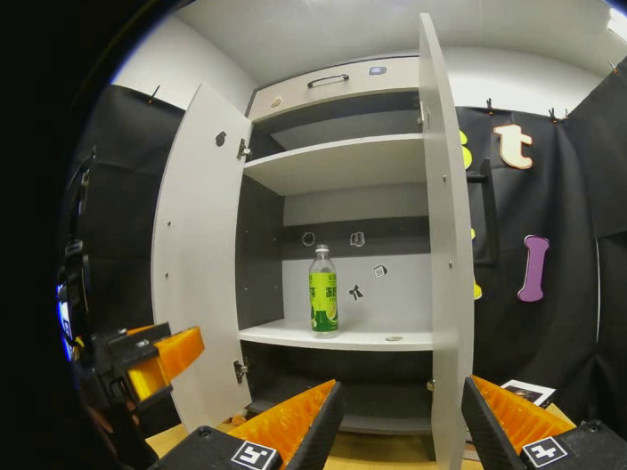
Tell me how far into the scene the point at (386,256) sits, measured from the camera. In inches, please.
Its depth is about 31.8 inches.
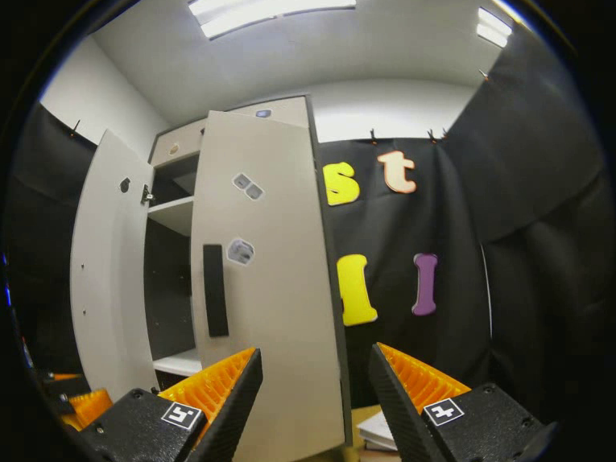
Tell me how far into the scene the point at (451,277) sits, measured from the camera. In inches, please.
Its depth is about 36.1 inches.
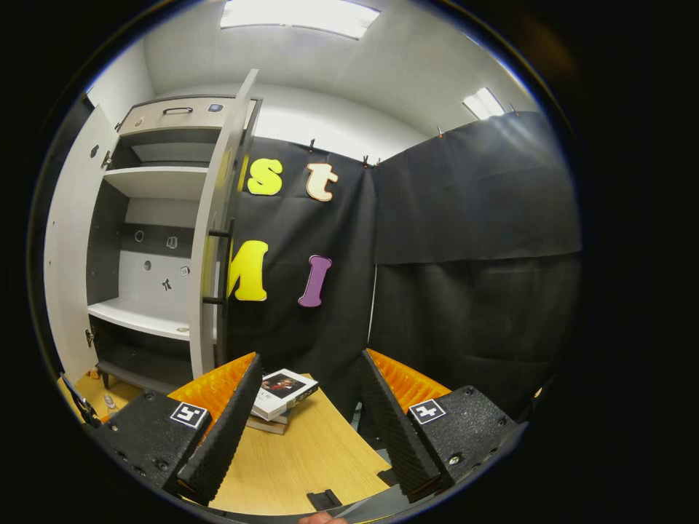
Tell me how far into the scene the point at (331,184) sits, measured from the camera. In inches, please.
Its depth is about 44.7 inches.
